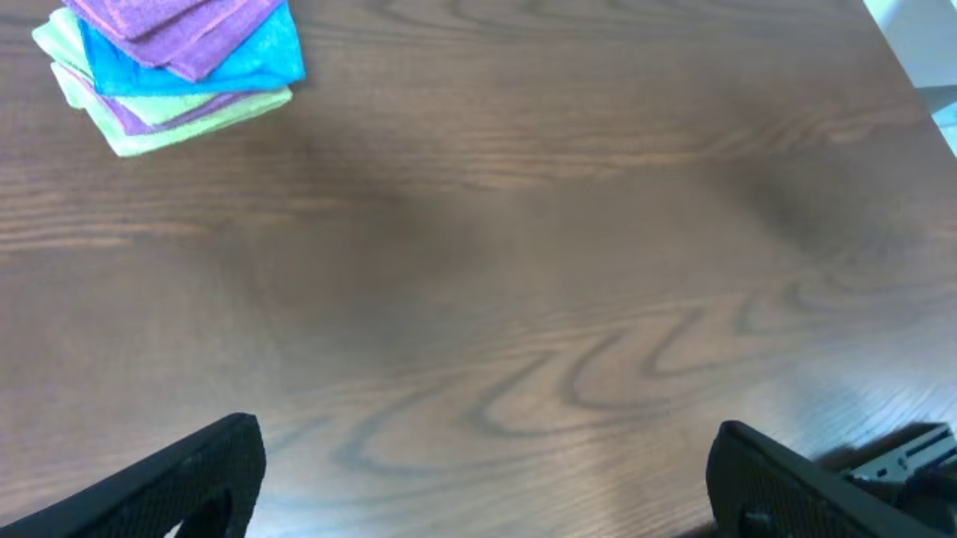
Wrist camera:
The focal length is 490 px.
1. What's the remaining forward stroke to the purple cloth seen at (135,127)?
roughly 33.2cm
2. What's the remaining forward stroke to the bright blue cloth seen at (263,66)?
roughly 36.6cm
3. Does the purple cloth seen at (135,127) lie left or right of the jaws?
left
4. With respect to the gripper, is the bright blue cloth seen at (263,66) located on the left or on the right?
left
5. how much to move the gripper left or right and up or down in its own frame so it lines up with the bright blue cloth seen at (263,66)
18.3cm to the left / 4.7cm up
